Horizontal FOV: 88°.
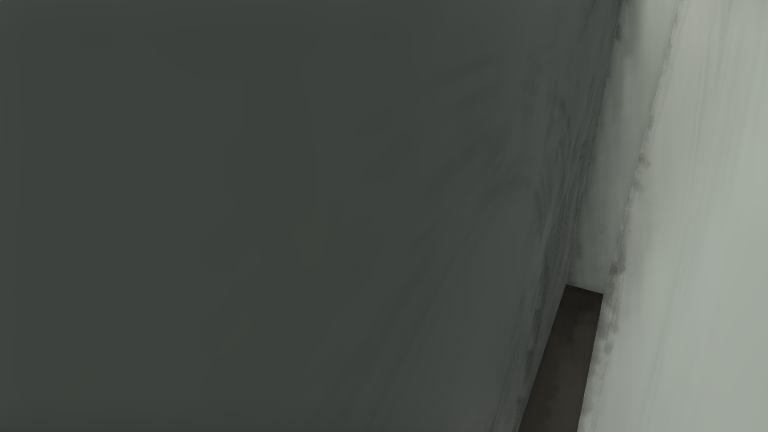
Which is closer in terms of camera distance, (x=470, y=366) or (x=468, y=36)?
(x=468, y=36)

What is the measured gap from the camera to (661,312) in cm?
33.1

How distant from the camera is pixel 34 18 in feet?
0.258

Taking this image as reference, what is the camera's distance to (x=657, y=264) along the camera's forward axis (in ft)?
1.363

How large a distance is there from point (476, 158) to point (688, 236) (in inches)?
6.60

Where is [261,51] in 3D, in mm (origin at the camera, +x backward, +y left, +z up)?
(-126, 39, 53)

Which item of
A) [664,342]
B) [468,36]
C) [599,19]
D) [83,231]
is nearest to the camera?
[83,231]

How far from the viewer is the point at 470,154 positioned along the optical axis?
1.051ft

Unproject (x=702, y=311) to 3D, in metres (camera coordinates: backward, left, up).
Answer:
(-0.216, -0.174, -0.052)

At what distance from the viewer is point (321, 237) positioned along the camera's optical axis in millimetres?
173

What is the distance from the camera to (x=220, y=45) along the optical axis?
0.374 ft

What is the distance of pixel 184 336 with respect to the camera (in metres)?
0.124

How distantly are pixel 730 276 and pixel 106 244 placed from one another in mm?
248

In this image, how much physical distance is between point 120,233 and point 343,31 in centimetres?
10.9

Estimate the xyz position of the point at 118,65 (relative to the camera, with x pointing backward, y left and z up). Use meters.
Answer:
(-0.093, 0.062, 0.035)

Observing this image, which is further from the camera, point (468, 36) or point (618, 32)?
point (618, 32)

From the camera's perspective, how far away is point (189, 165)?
0.113m

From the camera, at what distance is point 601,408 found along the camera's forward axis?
2.116 feet

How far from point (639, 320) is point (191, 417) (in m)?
0.479

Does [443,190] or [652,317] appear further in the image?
[652,317]

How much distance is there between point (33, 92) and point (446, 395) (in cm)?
41.5

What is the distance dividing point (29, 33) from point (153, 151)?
0.033m

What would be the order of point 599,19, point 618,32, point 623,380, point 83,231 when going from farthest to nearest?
1. point 618,32
2. point 599,19
3. point 623,380
4. point 83,231
